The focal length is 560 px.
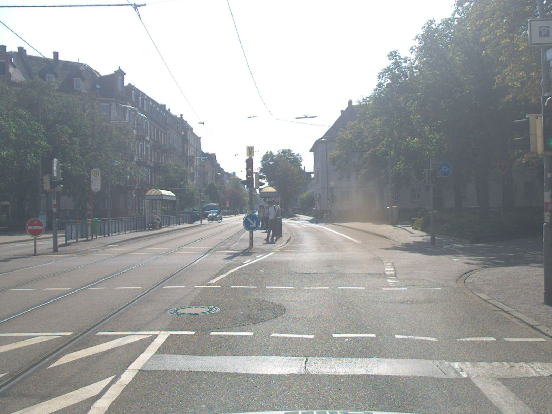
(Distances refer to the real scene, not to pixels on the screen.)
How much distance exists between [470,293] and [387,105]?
66.4 feet

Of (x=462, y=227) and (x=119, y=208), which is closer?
(x=462, y=227)

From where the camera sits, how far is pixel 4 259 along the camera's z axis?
20.0m

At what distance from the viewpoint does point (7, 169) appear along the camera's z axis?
4131 cm

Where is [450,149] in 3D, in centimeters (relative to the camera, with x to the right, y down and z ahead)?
(931, -294, 2946)

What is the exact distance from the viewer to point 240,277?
481 inches

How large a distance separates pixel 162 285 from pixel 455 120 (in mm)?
18984

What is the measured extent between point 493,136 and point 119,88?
58.5 m

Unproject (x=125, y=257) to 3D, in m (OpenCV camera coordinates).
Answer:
(-5.02, 1.60, 18.89)

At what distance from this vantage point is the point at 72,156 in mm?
48020

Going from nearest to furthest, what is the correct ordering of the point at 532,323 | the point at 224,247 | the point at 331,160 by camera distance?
1. the point at 532,323
2. the point at 224,247
3. the point at 331,160

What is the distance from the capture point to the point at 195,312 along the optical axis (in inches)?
318

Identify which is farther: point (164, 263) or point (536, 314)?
point (164, 263)

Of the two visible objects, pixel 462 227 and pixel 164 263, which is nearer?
pixel 164 263

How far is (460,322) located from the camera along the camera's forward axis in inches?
294

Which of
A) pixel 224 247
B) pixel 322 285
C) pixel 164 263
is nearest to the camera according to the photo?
pixel 322 285

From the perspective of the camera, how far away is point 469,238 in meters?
24.0

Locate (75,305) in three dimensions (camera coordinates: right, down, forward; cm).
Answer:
(-318, 149, 897)

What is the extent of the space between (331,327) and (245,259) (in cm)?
990

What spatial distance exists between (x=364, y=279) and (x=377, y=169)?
4585 centimetres

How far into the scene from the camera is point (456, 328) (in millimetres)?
7099

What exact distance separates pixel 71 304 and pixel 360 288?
4.99 meters

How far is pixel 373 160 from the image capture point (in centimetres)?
5530
